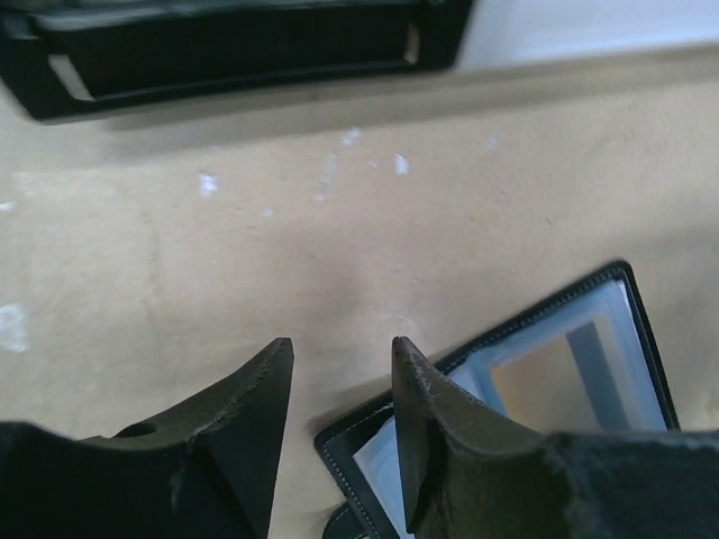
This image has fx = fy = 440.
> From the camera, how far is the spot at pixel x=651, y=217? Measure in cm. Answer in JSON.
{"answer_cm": 19.7}
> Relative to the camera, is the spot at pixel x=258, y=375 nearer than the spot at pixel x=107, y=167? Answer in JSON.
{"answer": true}
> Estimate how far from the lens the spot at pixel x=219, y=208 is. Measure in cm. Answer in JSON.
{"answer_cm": 15.6}
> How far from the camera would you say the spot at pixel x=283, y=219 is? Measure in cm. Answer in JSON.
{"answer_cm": 16.2}
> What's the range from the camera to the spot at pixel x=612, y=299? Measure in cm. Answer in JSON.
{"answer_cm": 20.1}
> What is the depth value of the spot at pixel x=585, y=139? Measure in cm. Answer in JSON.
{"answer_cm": 18.1}
